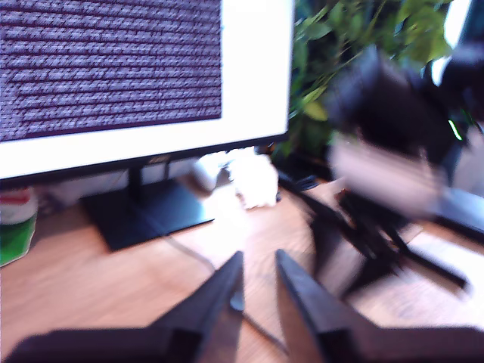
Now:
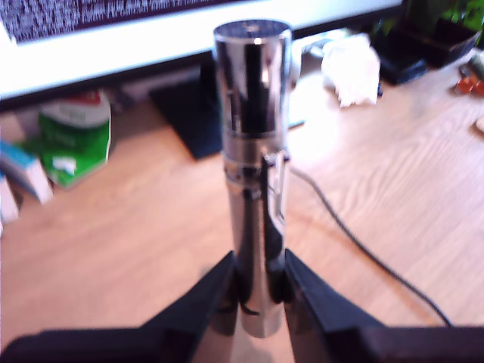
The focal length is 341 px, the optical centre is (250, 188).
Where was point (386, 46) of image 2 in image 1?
[285, 164]
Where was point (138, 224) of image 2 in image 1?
[42, 307]
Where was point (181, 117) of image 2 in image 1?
[103, 217]
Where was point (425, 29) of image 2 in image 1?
[312, 152]
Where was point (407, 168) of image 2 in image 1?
[293, 253]
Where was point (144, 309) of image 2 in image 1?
out of view
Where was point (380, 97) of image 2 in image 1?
[278, 201]
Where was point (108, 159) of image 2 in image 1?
[28, 252]
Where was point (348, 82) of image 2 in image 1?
[251, 190]
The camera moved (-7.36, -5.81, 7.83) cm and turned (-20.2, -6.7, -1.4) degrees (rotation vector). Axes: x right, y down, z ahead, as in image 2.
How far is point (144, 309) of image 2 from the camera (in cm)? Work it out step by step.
Match in image 1: out of view, so can't triangulate
Estimated depth ≈ 31.1 cm
